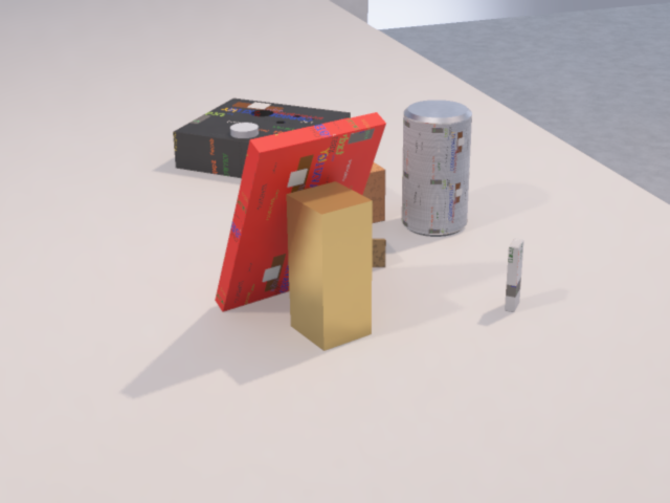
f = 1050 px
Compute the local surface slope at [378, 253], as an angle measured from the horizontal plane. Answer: ~90°.
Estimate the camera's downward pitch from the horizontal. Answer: ~25°.
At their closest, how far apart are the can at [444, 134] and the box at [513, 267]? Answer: ~6 inches.
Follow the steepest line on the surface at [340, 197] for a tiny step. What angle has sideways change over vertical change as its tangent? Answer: ~90°.
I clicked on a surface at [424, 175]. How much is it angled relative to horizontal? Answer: ~90°.
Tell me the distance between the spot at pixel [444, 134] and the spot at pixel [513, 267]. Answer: ~7 inches.
